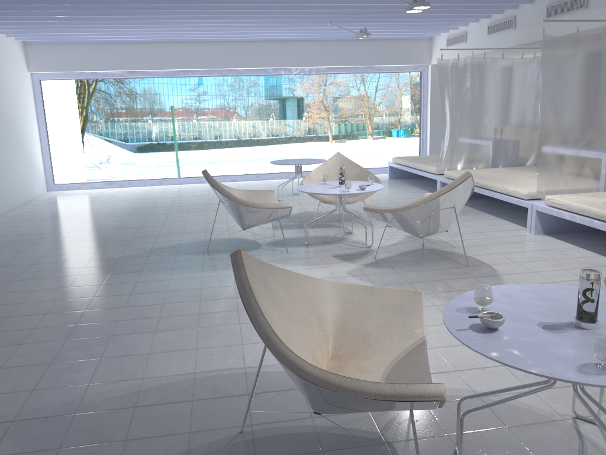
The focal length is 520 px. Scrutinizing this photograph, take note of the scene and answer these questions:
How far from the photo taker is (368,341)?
7.17 feet

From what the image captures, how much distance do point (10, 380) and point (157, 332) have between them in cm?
79

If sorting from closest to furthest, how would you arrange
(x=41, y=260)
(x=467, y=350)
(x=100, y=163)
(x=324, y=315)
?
1. (x=324, y=315)
2. (x=467, y=350)
3. (x=41, y=260)
4. (x=100, y=163)

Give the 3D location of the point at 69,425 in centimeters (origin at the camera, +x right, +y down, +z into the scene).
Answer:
(-98, 83, 220)

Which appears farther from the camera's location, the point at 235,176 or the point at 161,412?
the point at 235,176

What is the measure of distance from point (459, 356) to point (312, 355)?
3.31 ft

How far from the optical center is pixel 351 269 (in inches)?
165

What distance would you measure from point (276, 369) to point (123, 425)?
76cm

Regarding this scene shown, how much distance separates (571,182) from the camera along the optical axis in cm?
515

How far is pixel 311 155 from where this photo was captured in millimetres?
11508

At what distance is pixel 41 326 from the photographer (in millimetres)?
3246

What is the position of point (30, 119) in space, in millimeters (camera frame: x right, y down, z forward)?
(-4478, -1765, 8623)

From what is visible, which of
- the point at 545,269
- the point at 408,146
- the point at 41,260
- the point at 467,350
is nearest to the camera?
the point at 467,350

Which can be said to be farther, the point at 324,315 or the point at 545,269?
the point at 545,269

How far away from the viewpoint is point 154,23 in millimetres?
7180

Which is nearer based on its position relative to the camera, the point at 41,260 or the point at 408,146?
the point at 41,260

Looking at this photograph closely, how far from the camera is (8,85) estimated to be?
7793 mm

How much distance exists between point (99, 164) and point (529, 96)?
8190mm

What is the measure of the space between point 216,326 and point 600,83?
424 centimetres

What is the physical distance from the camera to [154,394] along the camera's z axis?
2.42 meters

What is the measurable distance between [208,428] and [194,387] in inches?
14.1

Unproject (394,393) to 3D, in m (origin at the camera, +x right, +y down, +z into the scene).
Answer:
(0.26, 0.48, 1.50)

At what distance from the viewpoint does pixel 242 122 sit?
1112cm
